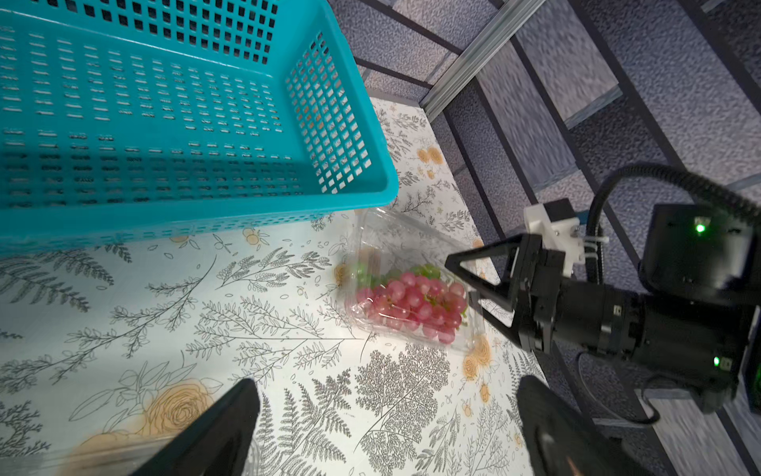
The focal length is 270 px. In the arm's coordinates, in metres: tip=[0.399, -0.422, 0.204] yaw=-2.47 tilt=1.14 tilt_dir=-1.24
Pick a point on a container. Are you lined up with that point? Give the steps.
Container: pixel (394, 245)
Spot straight below the gripper: (255, 403)
Error right in the image ≈ 0.141 m
Error up in the image ≈ 0.183 m
Image right, in the arm's axes = (cos(yaw), sin(yaw)) = (cos(-2.47), sin(-2.47)) = (-0.783, -0.622)
Image up, in the arm's axes = (-sin(yaw), cos(yaw)) = (0.622, -0.783)
Move = error right × image right + error up × image up = 0.141 × (-0.783, -0.622) + 0.183 × (0.622, -0.783) = (0.003, -0.231) m
New position = tip + move = (0.399, -0.422) + (0.003, -0.231) = (0.402, -0.653) m
Distance to move = √(0.003² + (-0.231)²) = 0.231 m
Lined up (within 0.02 m)? 0.231 ≥ 0.02, so no
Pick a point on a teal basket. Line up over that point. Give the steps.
Teal basket: pixel (188, 116)
Spot straight below the gripper: (255, 403)
Error right in the image ≈ -0.124 m
Error up in the image ≈ 0.233 m
Image right, in the arm's axes = (cos(yaw), sin(yaw)) = (cos(-2.47), sin(-2.47)) = (-0.783, -0.622)
Image up, in the arm's axes = (-sin(yaw), cos(yaw)) = (0.622, -0.783)
Move = error right × image right + error up × image up = -0.124 × (-0.783, -0.622) + 0.233 × (0.622, -0.783) = (0.242, -0.105) m
New position = tip + move = (0.399, -0.422) + (0.242, -0.105) = (0.641, -0.527) m
Distance to move = √(0.242² + (-0.105)²) = 0.264 m
Lined up to begin with (within 0.02 m)? 0.264 ≥ 0.02, so no
